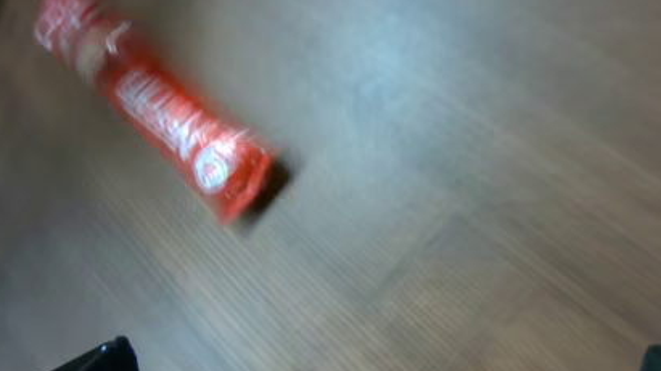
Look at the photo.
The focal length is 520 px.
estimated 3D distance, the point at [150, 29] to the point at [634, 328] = 231 mm
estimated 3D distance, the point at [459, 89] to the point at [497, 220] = 50 mm
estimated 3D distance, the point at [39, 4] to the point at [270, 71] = 146 mm
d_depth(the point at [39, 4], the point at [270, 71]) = 62 mm
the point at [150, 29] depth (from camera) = 248 mm
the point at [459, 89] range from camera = 185 mm
